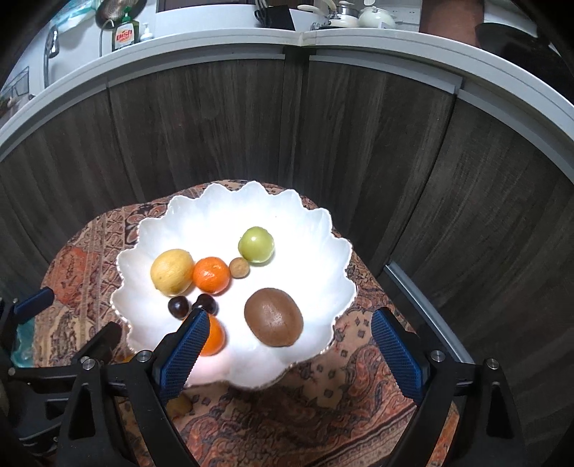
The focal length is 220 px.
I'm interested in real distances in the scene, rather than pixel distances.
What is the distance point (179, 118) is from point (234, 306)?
1.340 ft

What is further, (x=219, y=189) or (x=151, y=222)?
(x=219, y=189)

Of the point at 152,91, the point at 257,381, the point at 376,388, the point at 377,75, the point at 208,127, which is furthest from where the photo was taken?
the point at 208,127

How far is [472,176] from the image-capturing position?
0.20 meters

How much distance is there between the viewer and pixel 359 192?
0.41m

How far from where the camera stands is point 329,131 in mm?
421

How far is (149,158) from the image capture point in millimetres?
401

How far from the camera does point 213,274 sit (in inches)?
9.65

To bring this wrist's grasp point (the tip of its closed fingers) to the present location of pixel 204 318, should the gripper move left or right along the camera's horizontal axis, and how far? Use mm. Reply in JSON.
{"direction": "left", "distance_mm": 45}

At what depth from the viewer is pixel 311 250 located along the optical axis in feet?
0.95

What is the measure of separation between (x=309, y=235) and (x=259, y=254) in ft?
0.24

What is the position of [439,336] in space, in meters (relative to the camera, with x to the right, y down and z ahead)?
(0.269, 0.162, 0.311)

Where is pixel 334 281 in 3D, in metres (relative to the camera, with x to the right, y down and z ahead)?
(0.049, 0.039, 0.243)

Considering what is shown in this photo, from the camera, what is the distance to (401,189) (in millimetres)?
316

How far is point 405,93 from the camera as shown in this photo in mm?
231

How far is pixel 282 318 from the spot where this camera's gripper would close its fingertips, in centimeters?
8.0

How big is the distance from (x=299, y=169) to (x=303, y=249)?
0.37 metres

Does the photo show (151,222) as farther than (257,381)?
Yes

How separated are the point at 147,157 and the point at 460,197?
593 mm

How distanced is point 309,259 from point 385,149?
0.22m

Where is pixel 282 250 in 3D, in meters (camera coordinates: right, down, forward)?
(-0.011, 0.006, 0.311)

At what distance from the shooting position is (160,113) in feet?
1.13

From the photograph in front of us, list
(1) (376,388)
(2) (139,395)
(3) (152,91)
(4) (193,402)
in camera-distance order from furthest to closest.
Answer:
1. (3) (152,91)
2. (1) (376,388)
3. (4) (193,402)
4. (2) (139,395)

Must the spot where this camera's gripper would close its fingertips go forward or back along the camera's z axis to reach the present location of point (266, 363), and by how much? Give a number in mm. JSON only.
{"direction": "forward", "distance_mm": 64}

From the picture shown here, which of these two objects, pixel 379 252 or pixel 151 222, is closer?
pixel 151 222

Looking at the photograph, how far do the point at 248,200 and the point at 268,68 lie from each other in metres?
0.34

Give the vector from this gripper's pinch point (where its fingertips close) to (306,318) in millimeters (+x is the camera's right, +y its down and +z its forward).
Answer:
(17, 43, 110)
